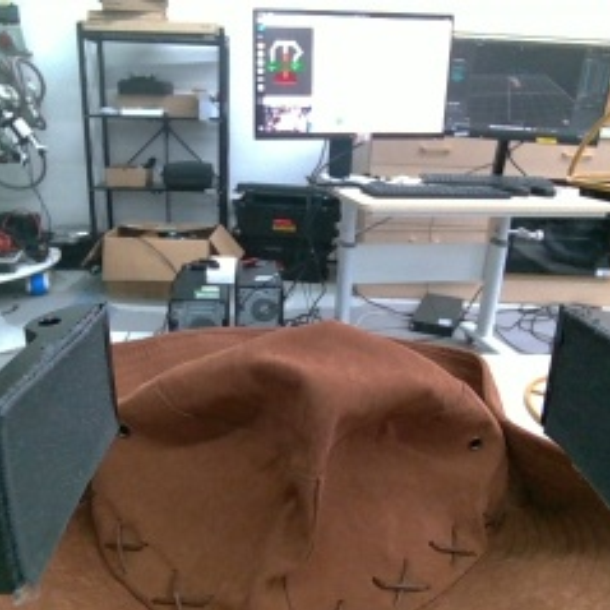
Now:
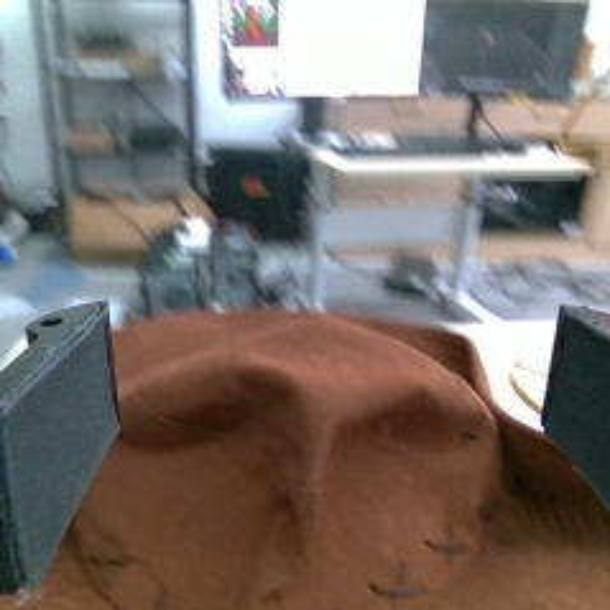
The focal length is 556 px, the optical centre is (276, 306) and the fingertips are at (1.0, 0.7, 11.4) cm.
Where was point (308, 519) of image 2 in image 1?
[314, 507]
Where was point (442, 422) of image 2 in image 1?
[448, 426]
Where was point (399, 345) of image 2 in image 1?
[405, 350]
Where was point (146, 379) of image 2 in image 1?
[165, 373]
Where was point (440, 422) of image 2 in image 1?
[445, 426]
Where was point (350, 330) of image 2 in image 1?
[359, 334]
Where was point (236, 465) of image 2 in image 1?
[246, 459]
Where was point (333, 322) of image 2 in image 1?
[343, 328]
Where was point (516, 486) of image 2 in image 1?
[525, 499]
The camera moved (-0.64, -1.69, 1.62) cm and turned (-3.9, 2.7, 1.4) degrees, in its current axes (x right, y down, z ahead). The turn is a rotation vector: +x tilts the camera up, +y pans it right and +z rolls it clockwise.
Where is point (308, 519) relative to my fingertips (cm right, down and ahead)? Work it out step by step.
Match in image 1: (314, 507)
Lens distortion: small
With the camera's turn undone = (314, 507) rotated by (3.9, -2.7, -1.4) degrees = (292, 464)
Shift in y = 464 - 519 = -55 px
Pixels from centre = 464 - 306 = 158 px
Depth = (focal length * move down - pixels from centre * move ahead) / shift = (556 * (-1.69) - 158 * 1.62) / (-55) = (-939.64 - 255.96) / (-55) = -1195.6 / (-55) = 21.7 cm
Right of the camera = (x - centre x) * depth / focal length = (308 - 276) * 21.7 / 556 = 1.2 cm
Down from the camera = (y - centre y) * depth / focal length = (519 - 306) * 21.7 / 556 = 8.3 cm
Offset = (right, down, depth) - fingertips = (1.2, 8.3, 21.7) - (1.0, 0.7, 11.4) = (0.2, 7.6, 10.3) cm
Between the fingers? no
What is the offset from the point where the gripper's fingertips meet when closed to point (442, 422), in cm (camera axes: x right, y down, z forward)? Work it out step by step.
Match in image 1: (448, 426)
Lens distortion: small
With the camera's turn undone = (448, 426) rotated by (3.9, -2.7, -1.4) degrees = (420, 382)
Shift in y = 382 - 422 = -40 px
Pixels from centre = 382 - 306 = 76 px
Depth = (focal length * move down - pixels from centre * move ahead) / shift = (556 * (-1.69) - 76 * 1.62) / (-40) = (-939.64 - 123.12) / (-40) = -1062.76 / (-40) = 26.6 cm
Right of the camera = (x - centre x) * depth / focal length = (442 - 276) * 26.6 / 556 = 7.9 cm
Down from the camera = (y - centre y) * depth / focal length = (422 - 306) * 26.6 / 556 = 5.5 cm
Offset = (right, down, depth) - fingertips = (7.9, 5.5, 26.6) - (1.0, 0.7, 11.4) = (6.9, 4.8, 15.2) cm
Between the fingers? no
